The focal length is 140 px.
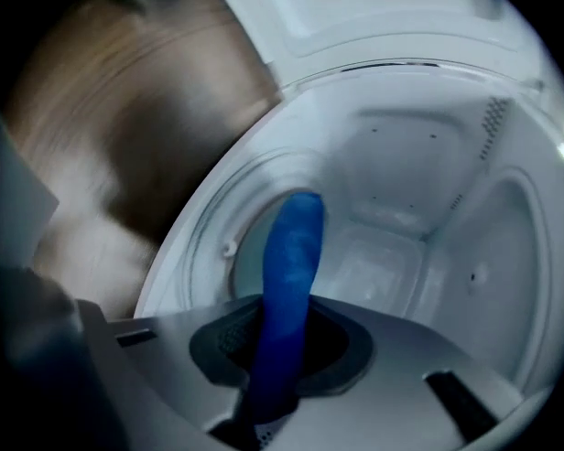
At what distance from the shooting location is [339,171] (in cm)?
18.2

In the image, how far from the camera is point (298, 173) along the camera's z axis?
13.9cm

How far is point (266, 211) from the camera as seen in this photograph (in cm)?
12.3

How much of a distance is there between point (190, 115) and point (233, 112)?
42 millimetres

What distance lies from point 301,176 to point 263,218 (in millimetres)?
64

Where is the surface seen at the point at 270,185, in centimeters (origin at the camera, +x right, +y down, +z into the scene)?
(-1.0, -3.5, 11.6)

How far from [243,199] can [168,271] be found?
0.235ft

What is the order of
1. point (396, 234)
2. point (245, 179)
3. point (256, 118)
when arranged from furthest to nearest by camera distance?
point (396, 234) > point (256, 118) > point (245, 179)

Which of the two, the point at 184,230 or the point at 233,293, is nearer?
the point at 184,230

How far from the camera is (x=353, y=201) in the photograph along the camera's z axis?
9.32 inches

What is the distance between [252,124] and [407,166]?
191 mm

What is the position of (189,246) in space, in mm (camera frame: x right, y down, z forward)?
(-60, 14, 80)

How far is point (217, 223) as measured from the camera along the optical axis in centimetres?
9.1

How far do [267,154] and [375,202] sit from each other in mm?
207

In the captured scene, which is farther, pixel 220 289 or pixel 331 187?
pixel 331 187

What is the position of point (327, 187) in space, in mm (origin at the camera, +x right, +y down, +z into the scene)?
(63, -54, 183)

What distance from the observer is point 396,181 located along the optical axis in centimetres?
15.5

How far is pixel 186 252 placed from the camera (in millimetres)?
79

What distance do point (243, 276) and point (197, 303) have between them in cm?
4.6

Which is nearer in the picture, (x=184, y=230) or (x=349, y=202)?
(x=184, y=230)

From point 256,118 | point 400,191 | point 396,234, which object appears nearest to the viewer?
point 256,118

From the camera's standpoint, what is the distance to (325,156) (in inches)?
6.35

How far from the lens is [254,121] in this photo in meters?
0.130
